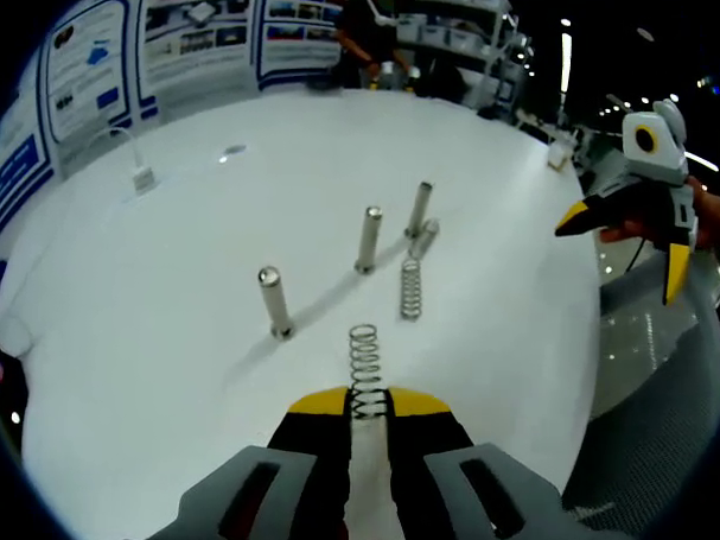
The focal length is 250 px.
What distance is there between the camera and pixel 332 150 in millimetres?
386

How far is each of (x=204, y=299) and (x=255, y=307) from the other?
0.149 ft

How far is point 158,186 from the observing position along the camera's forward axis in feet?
0.91

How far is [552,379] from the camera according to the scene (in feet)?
0.49

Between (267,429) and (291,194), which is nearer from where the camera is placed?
(267,429)

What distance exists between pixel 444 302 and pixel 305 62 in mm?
2550

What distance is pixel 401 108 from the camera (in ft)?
2.55

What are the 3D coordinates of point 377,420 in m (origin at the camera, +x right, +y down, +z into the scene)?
(0.010, 0.088, 0.129)

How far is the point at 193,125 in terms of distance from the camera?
519 millimetres

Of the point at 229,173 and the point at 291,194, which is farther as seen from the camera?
the point at 229,173

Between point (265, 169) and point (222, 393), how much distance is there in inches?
11.62

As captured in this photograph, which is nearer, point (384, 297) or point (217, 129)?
point (384, 297)

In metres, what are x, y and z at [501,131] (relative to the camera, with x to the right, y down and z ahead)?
(0.656, -0.648, 0.910)

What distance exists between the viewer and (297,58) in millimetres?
1637

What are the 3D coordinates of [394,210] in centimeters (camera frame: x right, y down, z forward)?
(3.9, -6.7, 27.6)

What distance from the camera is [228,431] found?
11.0cm

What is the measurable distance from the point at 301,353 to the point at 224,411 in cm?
6.4

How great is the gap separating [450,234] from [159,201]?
0.37 meters

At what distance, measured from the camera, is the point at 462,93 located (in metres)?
1.72

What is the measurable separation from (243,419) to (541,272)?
0.32m

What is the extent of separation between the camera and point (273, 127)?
0.47m

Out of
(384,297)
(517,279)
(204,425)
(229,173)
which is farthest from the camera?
(229,173)

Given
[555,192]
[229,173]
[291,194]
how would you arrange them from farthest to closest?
1. [555,192]
2. [229,173]
3. [291,194]
